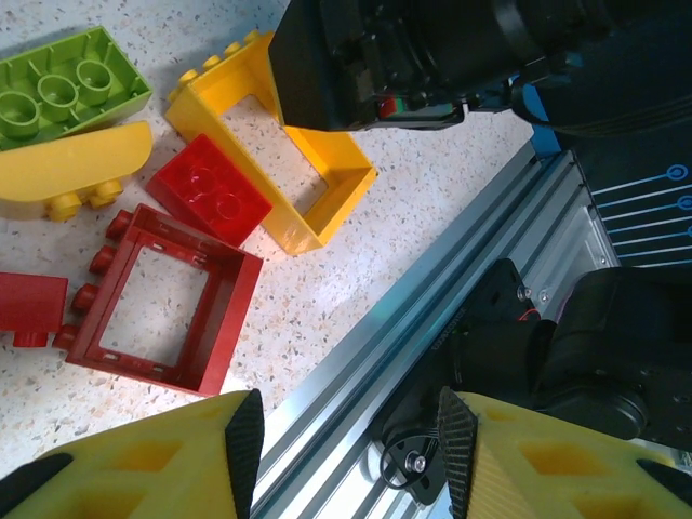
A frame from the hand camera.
| greater camera distance (the point at column 154, row 16, the point at column 500, row 234) | point at column 500, row 234 |
| the point at column 666, row 243 depth estimate (inches) | 18.8 |
| real distance the point at column 666, row 243 to the point at column 687, row 188 (inches) | 2.8 |
| the point at column 243, row 173 depth (from camera) (inches) | 8.0 |
| depth at the point at column 687, row 188 (inches) | 17.3 |
